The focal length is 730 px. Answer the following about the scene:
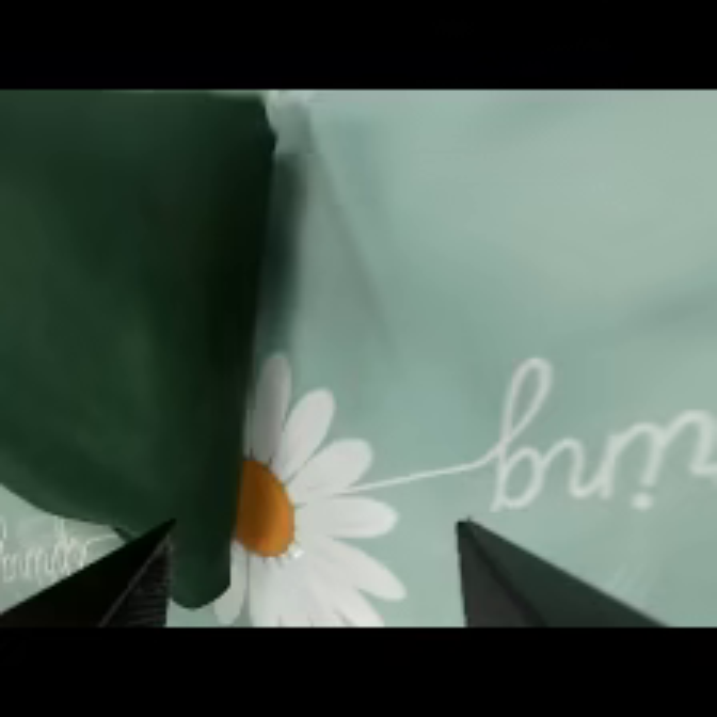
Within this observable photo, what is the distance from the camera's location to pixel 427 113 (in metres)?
0.185

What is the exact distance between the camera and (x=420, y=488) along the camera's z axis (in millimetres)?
217

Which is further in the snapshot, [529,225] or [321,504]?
[321,504]

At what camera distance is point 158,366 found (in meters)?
0.219

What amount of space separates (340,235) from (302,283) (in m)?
0.021

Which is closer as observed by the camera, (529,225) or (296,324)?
(529,225)

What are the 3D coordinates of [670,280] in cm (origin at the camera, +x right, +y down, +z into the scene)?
(7.8, -2.6, 16.0)

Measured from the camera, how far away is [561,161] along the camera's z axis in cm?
16.8

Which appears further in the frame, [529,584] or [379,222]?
[379,222]

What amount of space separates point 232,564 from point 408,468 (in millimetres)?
100

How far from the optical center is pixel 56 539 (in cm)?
37.3

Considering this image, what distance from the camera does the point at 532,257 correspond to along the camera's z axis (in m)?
0.177

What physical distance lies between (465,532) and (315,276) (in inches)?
3.43

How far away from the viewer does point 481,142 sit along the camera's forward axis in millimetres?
178

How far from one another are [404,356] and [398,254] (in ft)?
0.094

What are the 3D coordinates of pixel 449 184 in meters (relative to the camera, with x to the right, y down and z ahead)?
(0.035, -0.054, 0.186)

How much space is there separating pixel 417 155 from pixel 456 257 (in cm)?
2.8

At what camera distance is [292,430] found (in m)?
0.244

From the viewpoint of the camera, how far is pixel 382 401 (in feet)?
0.712

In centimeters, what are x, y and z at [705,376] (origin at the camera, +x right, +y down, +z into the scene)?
(8.6, -0.5, 16.0)

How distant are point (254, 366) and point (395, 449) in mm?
58
